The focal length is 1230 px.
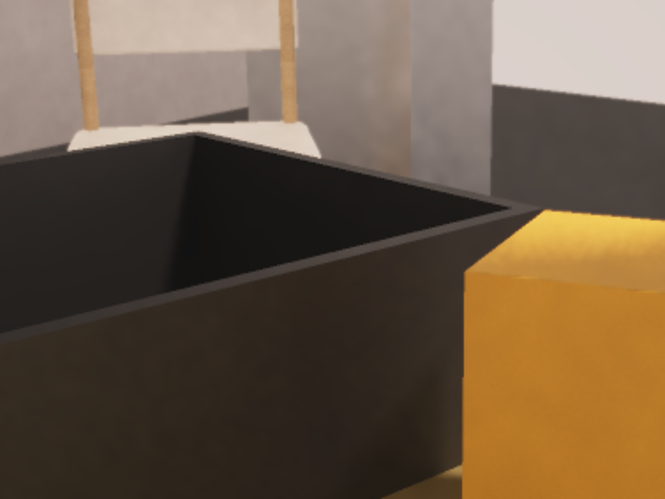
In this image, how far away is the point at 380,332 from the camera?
1.231 feet

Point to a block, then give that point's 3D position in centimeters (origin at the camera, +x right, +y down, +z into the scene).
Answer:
(605, 413), at (6.9, 4.1, 30.6)

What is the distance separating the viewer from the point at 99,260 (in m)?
0.54

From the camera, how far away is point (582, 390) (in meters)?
0.31

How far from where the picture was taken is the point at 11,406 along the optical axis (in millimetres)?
300

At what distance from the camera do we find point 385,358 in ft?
1.24

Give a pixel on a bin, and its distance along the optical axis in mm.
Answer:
(115, 401), 319 mm
